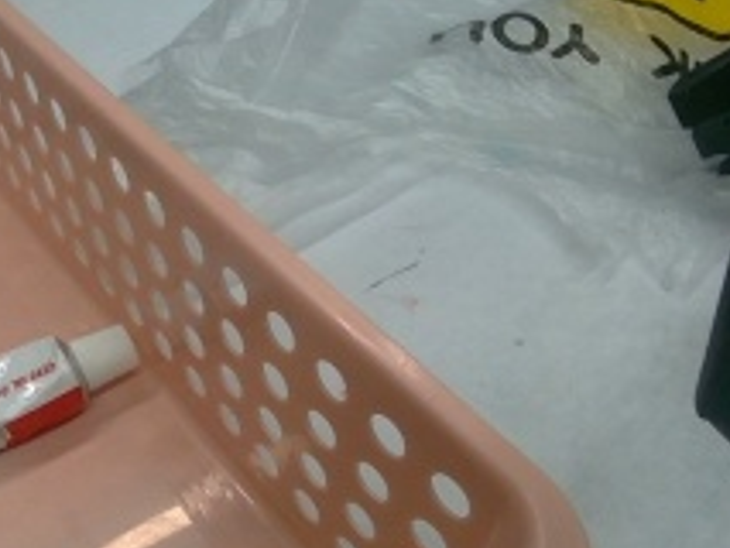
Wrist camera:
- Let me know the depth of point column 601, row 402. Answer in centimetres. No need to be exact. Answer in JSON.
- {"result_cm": 23}
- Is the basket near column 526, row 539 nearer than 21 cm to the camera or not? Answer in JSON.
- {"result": true}
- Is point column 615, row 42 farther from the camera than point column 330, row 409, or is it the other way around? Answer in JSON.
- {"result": "point column 615, row 42"}
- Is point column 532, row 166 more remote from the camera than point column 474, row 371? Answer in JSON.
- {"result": true}
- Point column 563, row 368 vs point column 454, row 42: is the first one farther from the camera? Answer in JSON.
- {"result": false}
